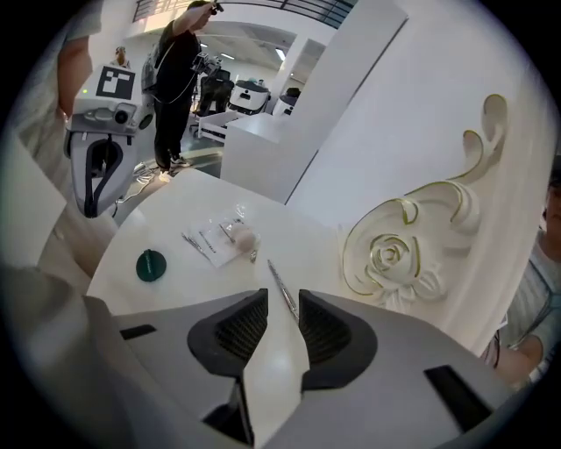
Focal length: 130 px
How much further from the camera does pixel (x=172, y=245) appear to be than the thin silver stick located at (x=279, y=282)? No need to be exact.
About 46 millimetres

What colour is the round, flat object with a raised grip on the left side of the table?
It is dark green.

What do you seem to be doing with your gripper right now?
I seem to be reaching toward a thin, pen-like tool to pick it up.

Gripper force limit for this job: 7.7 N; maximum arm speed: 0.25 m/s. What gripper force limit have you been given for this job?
7.7 N

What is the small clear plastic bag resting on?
The white tabletop

